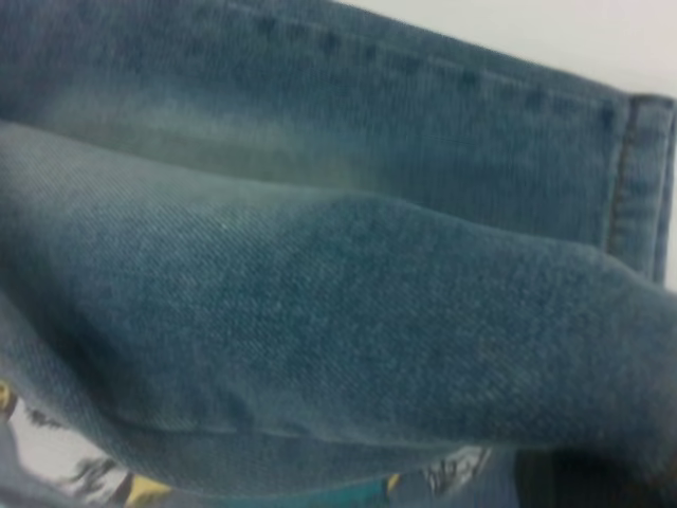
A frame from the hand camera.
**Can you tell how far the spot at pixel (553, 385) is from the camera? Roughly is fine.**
11 centimeters.

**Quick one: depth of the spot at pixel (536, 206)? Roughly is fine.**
27 centimeters.

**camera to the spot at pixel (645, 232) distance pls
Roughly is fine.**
26 centimeters.

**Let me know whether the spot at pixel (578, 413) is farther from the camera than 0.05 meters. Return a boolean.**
True

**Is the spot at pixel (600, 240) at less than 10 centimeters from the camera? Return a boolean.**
False

